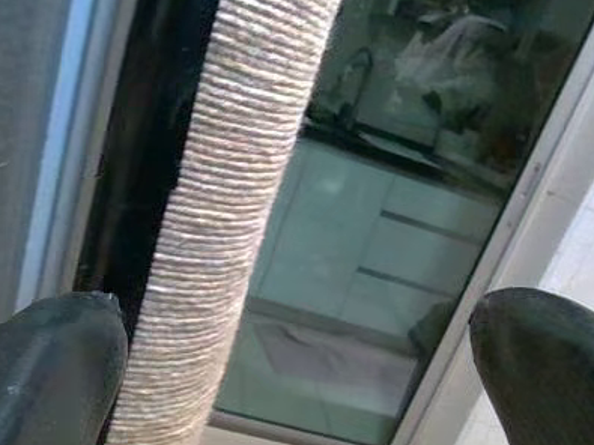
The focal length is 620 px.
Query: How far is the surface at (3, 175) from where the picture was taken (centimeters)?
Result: 10.0
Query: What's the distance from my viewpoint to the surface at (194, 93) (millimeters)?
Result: 98
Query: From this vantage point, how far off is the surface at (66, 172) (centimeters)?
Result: 9.7
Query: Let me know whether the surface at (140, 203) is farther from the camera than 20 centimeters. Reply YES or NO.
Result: NO
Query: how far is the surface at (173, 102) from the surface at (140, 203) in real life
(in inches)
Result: 0.7
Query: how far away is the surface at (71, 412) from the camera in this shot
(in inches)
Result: 2.8
